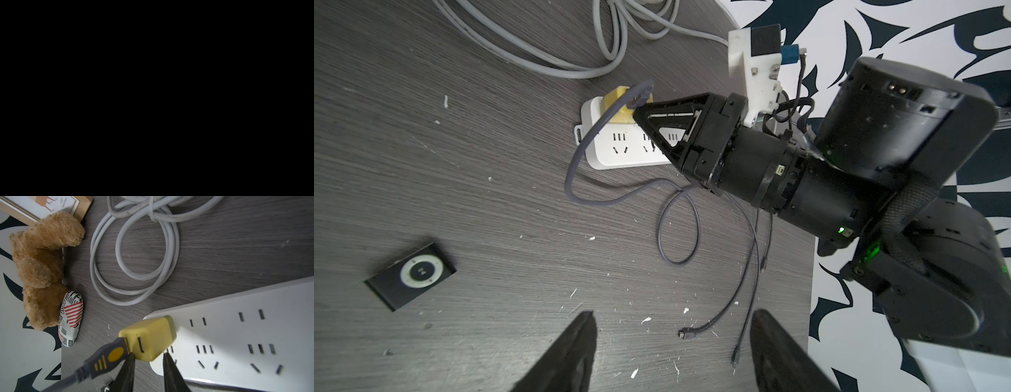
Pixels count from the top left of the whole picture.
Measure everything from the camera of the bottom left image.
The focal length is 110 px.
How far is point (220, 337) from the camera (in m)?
0.099
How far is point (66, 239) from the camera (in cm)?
23.8
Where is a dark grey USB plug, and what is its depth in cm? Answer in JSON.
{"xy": [105, 358], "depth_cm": 8.1}
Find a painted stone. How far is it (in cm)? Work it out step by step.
Pixel: (71, 318)
Edge pixels: (66, 346), (74, 290)
Apparent size = sqrt((74 - 66)^2 + (346 - 290)^2) = 57 px
Actual size: about 15.2 cm
Distance from the camera = focal length * actual size / apparent size = 110 * 15.2 / 57 = 29.3 cm
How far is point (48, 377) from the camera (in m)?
0.428
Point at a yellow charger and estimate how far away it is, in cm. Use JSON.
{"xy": [149, 337], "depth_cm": 8.7}
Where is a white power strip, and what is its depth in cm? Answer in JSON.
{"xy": [238, 331], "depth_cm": 9.2}
